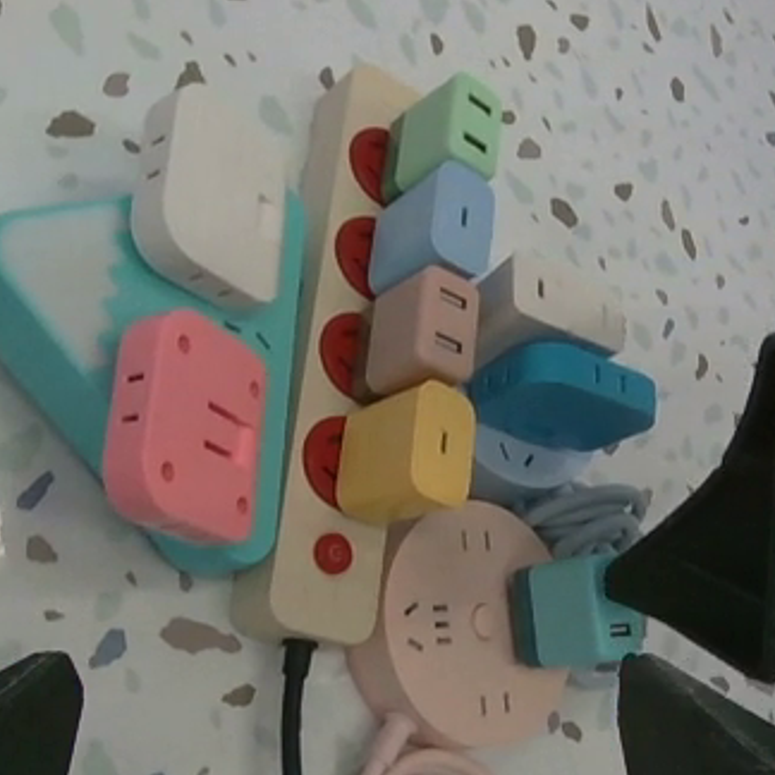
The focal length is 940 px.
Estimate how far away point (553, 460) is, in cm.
40.9
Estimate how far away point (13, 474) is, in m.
0.305
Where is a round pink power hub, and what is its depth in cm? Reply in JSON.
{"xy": [436, 663], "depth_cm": 35.8}
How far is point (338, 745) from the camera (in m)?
0.359
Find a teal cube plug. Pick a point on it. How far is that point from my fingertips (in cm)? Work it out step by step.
Where the fingertips would meet: at (343, 669), depth ≈ 14.8 cm
Teal cube plug: at (458, 123), depth ≈ 35.3 cm
Forward = object depth - fingertip depth = 35.3 - 14.8 = 20.5 cm
Right of the fingertips ≈ 3.2 cm
Down from the fingertips ≈ -17.3 cm
Total distance = √(forward² + right² + down²) = √(20.5² + 3.2² + (-17.3)²) = 27.0 cm
